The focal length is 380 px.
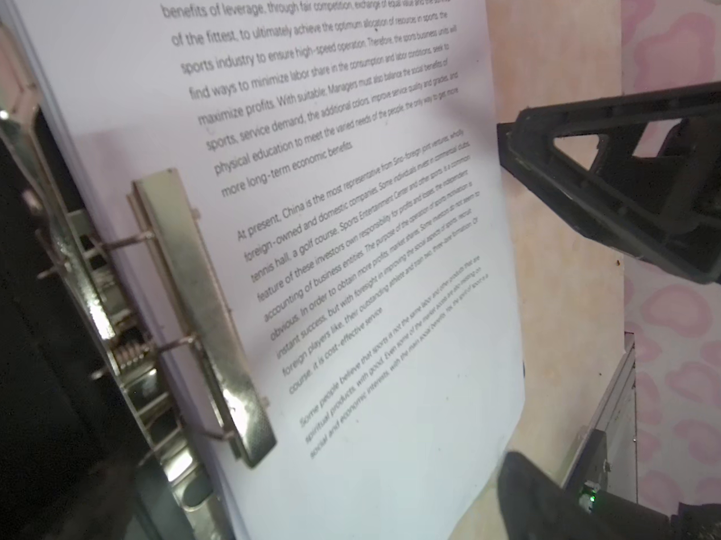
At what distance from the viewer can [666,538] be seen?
34.9 centimetres

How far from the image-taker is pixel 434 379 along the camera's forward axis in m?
0.195

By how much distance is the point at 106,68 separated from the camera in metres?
0.079

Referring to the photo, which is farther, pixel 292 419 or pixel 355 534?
pixel 355 534

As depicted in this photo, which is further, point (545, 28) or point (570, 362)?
point (570, 362)

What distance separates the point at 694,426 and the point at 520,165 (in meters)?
0.606

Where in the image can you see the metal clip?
(205, 316)

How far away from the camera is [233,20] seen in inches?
4.05

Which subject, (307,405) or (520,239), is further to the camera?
(520,239)

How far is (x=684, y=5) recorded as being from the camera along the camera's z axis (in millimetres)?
498

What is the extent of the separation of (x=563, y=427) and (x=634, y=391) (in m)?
0.341

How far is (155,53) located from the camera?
8.7 centimetres

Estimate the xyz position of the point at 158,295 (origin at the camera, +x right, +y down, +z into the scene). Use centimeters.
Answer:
(-5.0, 0.6, 8.9)

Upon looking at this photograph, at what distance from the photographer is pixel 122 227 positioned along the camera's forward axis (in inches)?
3.29

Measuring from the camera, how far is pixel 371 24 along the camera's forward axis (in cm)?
14.8

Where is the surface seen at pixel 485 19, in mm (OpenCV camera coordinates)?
(69, -133, 223)

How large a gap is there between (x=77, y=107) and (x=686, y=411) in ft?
2.576

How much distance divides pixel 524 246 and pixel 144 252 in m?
0.263
